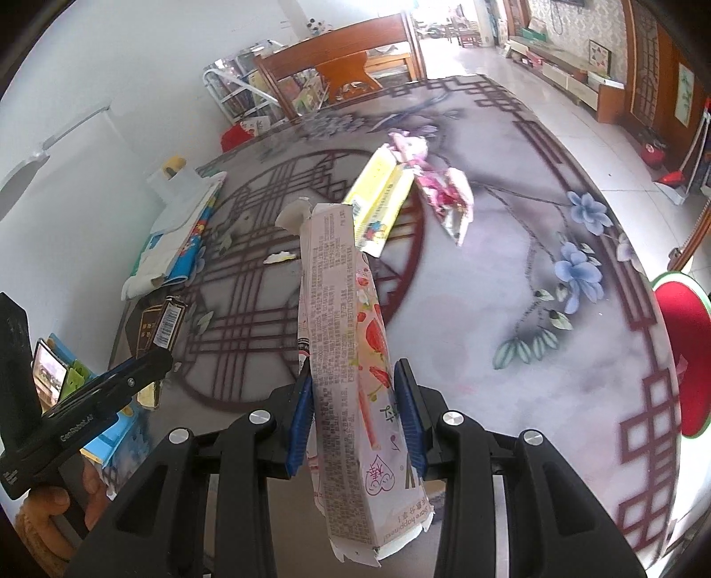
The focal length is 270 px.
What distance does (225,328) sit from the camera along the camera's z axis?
304mm

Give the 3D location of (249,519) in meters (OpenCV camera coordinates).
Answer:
(-0.022, 0.046, 0.040)

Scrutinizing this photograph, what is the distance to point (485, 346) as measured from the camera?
0.644ft

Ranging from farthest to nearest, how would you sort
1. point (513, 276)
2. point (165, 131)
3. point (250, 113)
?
point (250, 113) → point (165, 131) → point (513, 276)

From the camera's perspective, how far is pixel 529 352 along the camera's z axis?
0.180 m

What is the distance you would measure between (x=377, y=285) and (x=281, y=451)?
0.204 m

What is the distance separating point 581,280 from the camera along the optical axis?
0.604 ft

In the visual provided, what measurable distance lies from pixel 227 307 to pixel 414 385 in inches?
11.50

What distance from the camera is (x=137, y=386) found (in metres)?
0.124

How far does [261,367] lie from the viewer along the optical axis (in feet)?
0.851

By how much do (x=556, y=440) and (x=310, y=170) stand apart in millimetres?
466

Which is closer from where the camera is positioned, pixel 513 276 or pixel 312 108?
pixel 513 276

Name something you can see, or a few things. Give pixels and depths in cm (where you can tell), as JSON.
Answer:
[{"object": "red stool", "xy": [684, 356]}, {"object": "brown pack", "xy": [155, 327]}, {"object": "long pink carton", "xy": [342, 320], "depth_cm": 10.4}]

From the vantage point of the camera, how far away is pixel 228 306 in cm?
32.0

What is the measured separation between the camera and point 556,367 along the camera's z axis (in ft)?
0.543

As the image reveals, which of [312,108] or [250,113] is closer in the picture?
[250,113]

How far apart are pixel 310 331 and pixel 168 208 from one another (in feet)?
2.064

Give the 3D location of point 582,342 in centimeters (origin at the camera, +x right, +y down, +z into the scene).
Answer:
(18.3, 3.5, 16.3)
